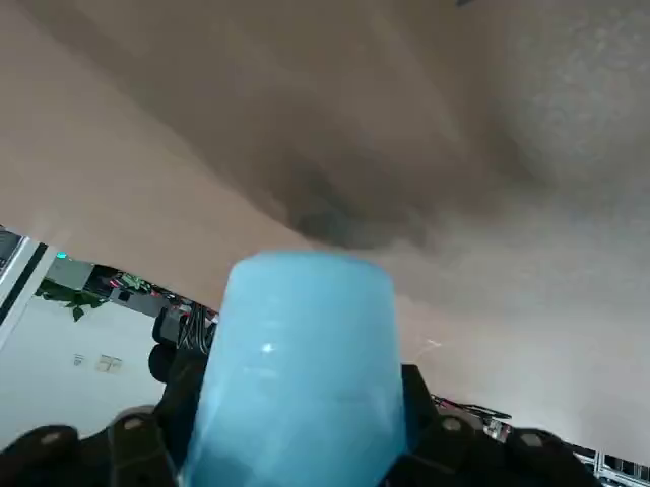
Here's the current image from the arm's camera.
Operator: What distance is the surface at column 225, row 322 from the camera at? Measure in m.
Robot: 0.115 m.
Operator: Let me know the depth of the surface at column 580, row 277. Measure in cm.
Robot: 12.4 cm.
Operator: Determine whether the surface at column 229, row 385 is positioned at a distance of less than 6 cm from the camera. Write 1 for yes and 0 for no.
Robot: 0
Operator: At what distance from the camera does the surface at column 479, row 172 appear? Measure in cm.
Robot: 9.1 cm.
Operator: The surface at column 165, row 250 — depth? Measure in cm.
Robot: 31.8 cm.
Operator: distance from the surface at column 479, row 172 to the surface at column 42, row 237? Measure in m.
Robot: 0.581 m.
